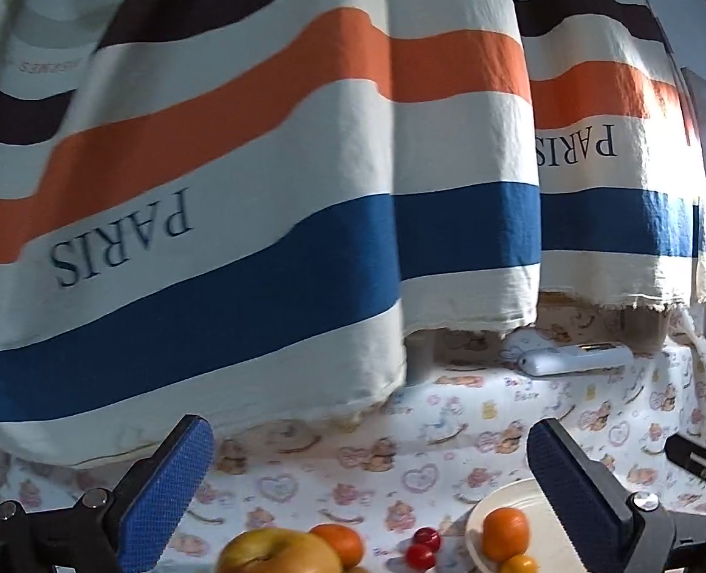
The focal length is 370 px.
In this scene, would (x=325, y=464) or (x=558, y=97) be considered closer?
(x=325, y=464)

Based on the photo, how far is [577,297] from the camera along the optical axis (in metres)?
0.352

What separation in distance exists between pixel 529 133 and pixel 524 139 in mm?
12

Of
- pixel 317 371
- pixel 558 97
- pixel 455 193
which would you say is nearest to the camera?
pixel 317 371

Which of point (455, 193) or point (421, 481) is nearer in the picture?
point (455, 193)

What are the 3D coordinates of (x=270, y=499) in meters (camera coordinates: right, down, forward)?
(-0.076, 0.189, 0.289)

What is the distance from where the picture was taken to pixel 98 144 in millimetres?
213

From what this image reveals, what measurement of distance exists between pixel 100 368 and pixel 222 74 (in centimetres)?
23.5

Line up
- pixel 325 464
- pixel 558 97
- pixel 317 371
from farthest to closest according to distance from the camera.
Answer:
pixel 558 97 > pixel 325 464 > pixel 317 371

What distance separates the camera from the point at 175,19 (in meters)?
0.223

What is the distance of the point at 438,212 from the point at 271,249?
12.9 centimetres

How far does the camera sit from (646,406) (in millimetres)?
341

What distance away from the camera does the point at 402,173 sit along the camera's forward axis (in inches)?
10.60

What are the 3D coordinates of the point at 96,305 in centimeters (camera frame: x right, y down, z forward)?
(-18.9, 1.0, 22.8)

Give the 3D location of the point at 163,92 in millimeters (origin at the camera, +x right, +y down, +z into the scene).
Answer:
(-147, -152, 234)

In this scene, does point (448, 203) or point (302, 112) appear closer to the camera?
point (302, 112)

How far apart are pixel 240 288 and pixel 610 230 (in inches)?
12.88

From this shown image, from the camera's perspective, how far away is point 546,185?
1.189ft

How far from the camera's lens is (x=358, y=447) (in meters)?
0.296

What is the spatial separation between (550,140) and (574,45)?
11.9 cm

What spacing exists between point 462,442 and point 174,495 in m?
0.288

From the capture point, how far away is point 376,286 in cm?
19.9

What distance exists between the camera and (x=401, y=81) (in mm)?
262
